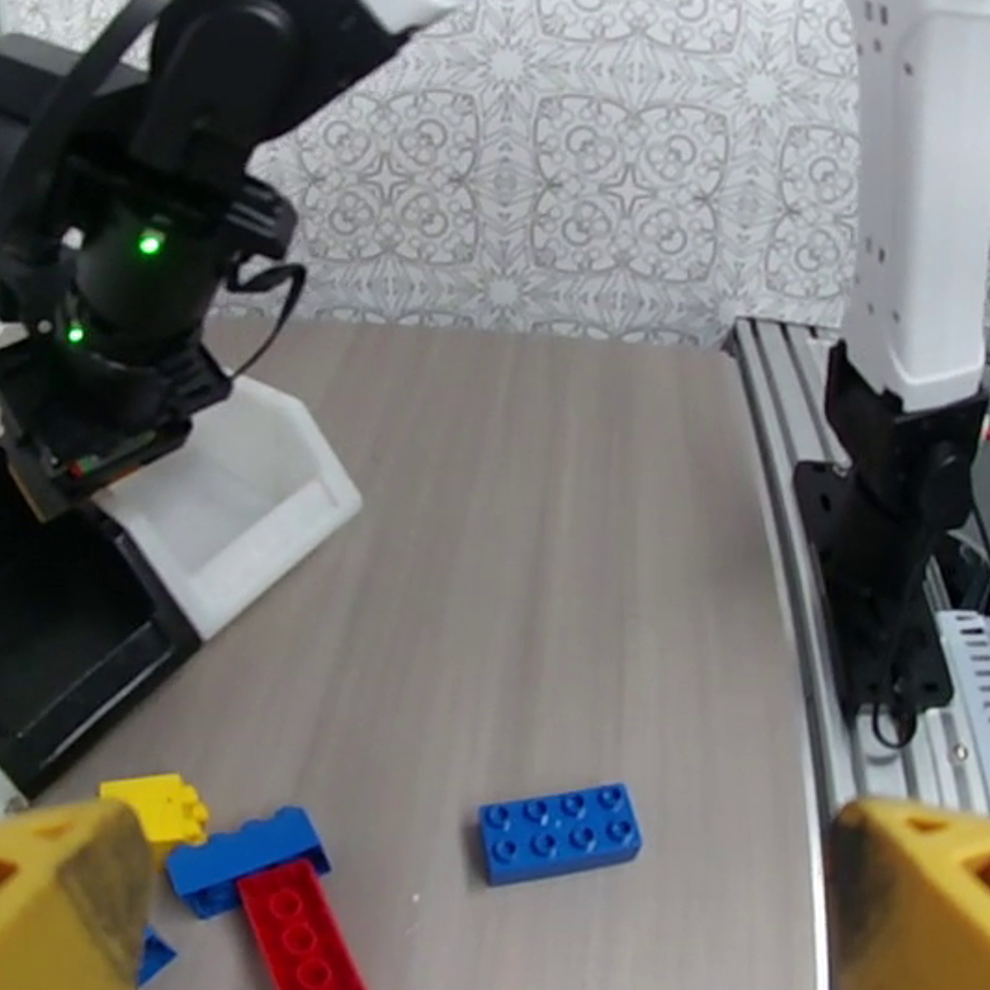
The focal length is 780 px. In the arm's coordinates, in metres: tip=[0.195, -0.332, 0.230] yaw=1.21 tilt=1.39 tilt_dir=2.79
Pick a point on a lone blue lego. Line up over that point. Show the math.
Lone blue lego: at (560, 833)
Spot straight below the gripper: below the image
Offset right in the image ≈ 0.030 m
Offset up in the image ≈ 0.100 m
Image right, in the arm's axes = (cos(yaw), sin(yaw)) = (cos(1.21), sin(1.21)) = (0.353, 0.936)
Image up, in the arm's axes = (-sin(yaw), cos(yaw)) = (-0.936, 0.353)
Move = offset right × image right + offset up × image up = 0.030 × (0.353, 0.936) + 0.100 × (-0.936, 0.353) = (-0.083, 0.063) m
Target = tip + move = (0.195, -0.332) + (-0.083, 0.063) = (0.112, -0.269) m
Distance to move = √((-0.083)² + 0.063²) = 0.104 m
Lined up to begin with (within 0.02 m)? 0.104 ≥ 0.02, so no
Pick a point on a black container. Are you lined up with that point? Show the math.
Black container: at (45, 630)
Spot straight below the gripper: below the image
Offset right in the image ≈ -0.244 m
Offset up in the image ≈ 0.205 m
Image right, in the arm's axes = (cos(yaw), sin(yaw)) = (cos(1.21), sin(1.21)) = (0.353, 0.936)
Image up, in the arm's axes = (-sin(yaw), cos(yaw)) = (-0.936, 0.353)
Move = offset right × image right + offset up × image up = -0.244 × (0.353, 0.936) + 0.205 × (-0.936, 0.353) = (-0.278, -0.156) m
Target = tip + move = (0.195, -0.332) + (-0.278, -0.156) = (-0.083, -0.488) m
Distance to move = √((-0.278)² + (-0.156)²) = 0.319 m
Lined up (within 0.02 m)? 0.319 ≥ 0.02, so no
